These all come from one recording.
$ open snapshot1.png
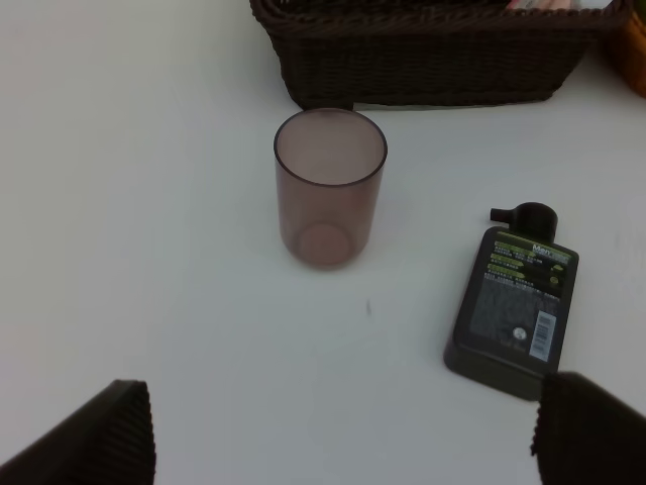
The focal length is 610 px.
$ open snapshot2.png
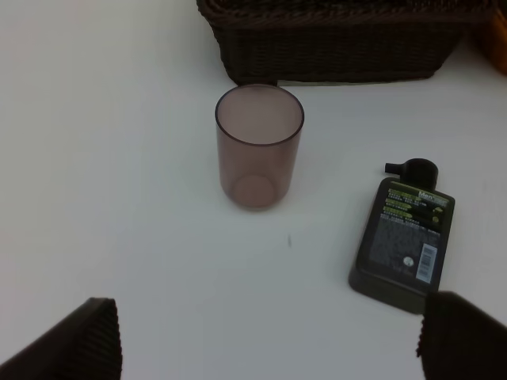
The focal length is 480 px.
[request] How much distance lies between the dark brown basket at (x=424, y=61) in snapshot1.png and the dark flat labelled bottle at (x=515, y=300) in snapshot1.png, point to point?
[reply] I'd say 20.6 centimeters.
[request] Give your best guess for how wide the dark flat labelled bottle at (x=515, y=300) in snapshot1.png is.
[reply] 6.4 centimeters or so.
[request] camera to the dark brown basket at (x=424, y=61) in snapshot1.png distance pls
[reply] The depth is 48.2 centimeters.
